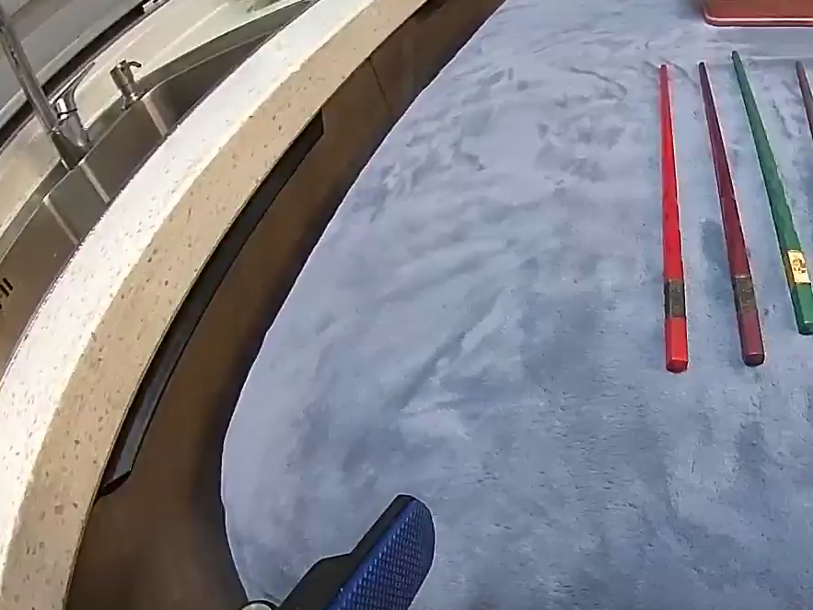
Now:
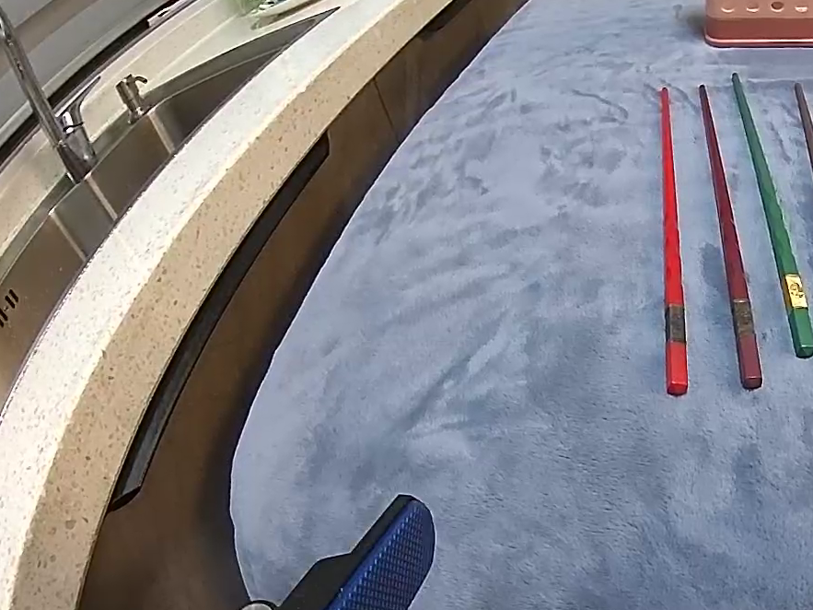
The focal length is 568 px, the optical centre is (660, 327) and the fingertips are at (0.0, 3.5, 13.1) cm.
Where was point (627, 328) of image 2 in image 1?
[626, 303]
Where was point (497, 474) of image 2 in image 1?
[493, 452]
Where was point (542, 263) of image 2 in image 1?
[540, 238]
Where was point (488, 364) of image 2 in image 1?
[484, 340]
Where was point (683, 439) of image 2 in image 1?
[685, 416]
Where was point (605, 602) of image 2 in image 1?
[604, 585]
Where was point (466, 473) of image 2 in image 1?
[461, 452]
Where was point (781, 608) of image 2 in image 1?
[786, 591]
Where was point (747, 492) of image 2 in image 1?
[750, 471]
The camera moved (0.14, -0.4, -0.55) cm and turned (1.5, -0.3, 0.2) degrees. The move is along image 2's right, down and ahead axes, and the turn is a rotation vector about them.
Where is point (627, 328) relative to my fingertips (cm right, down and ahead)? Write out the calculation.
Same point in image 1: (626, 303)
Lens distortion: small
Without the rotation = (626, 303) rotated by (-1.5, 0.3, -0.2) degrees = (629, 318)
Parallax in y = 318 - 328 = -10 px
Pixels from centre = 318 - 327 = -9 px
Depth = (focal length * move down - pixels from centre * move ahead) / parallax = (568 * (-0.4) - (-9) * (-0.55)) / (-10) = (-227.2 - 4.95) / (-10) = -232.15 / (-10) = 23.2 cm
Right of the camera = (x - centre x) * depth / focal length = (627 - 660) * 23.2 / 568 = -1.3 cm
Down from the camera = (y - centre y) * depth / focal length = (328 - 327) * 23.2 / 568 = 0.0 cm
Offset = (right, down, depth) - fingertips = (-1.3, 0.0, 23.2) - (0.0, 3.5, 13.1) = (-1.3, -3.5, 10.1) cm
Between the fingers? no
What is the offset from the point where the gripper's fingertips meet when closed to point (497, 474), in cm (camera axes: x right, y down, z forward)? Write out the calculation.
Same point in image 1: (493, 452)
Lens distortion: small
Without the rotation = (493, 452) rotated by (-1.5, 0.3, -0.2) degrees = (496, 468)
Parallax in y = 468 - 474 = -6 px, too small to triangulate
Depth ≈ 19.6 cm
Right of the camera ≈ -5.9 cm
Down from the camera ≈ 5.3 cm
Offset = (right, down, depth) - fingertips = (-5.9, 5.3, 19.6) - (0.0, 3.5, 13.1) = (-5.9, 1.8, 6.5) cm
Between the fingers? no
